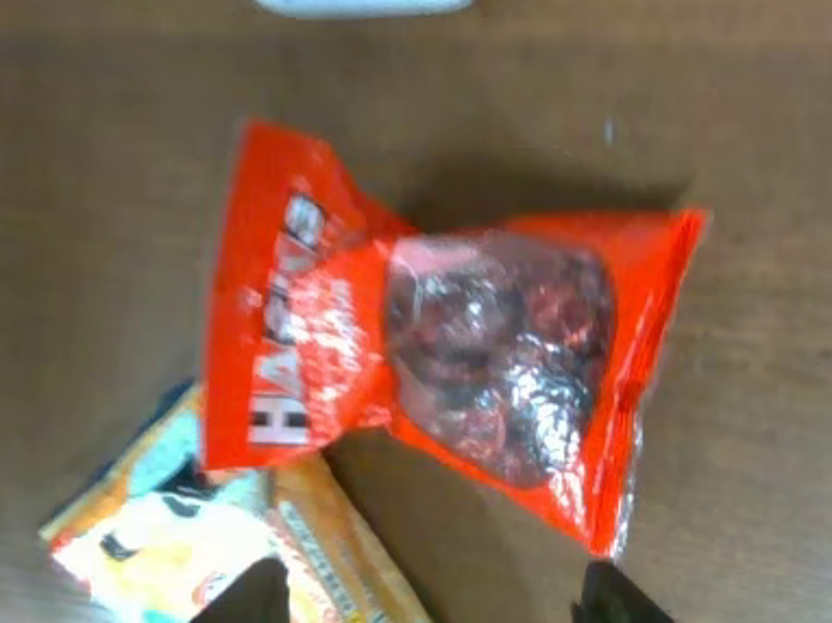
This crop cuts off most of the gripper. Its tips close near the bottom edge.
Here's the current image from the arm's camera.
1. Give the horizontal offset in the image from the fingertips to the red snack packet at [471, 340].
12 mm right
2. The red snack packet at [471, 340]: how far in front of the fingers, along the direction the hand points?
Approximately 125 mm
